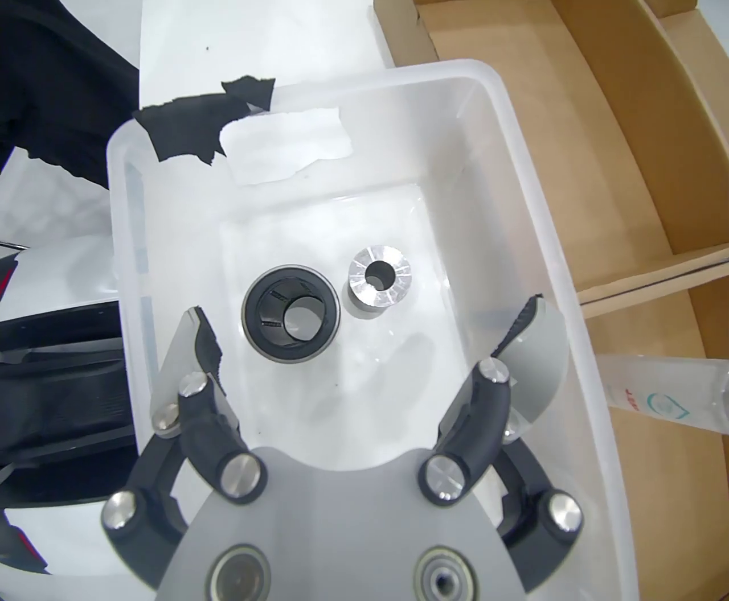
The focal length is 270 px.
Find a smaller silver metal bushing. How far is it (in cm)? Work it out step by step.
Pixel: (379, 279)
Opposite edges: (376, 246), (383, 309)
Size in pixels = sqrt((383 - 376)^2 + (309 - 246)^2) = 63 px
Real size ≈ 3.9 cm
Depth = focal length * real size / size in pixels = 270 * 3.9 / 63 = 16.7 cm
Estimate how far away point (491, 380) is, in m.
0.080
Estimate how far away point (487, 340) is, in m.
0.182
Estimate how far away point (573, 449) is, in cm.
12.2
